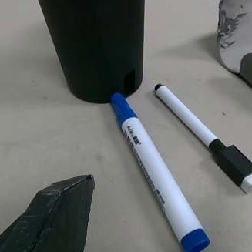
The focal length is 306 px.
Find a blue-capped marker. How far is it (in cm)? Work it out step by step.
Pixel: (158, 185)
Edge pixels: (147, 178), (167, 167)
Size in the image = sqrt((167 - 147)^2 + (178 - 167)^2) = 23 px
Physical size ≈ 1.2 cm
Depth = focal length * physical size / size in the image = 306 * 1.2 / 23 = 16.0 cm
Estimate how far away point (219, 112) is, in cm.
20.8
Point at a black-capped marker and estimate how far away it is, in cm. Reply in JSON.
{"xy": [205, 138], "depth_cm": 18.4}
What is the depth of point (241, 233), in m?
0.152
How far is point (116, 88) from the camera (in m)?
0.206
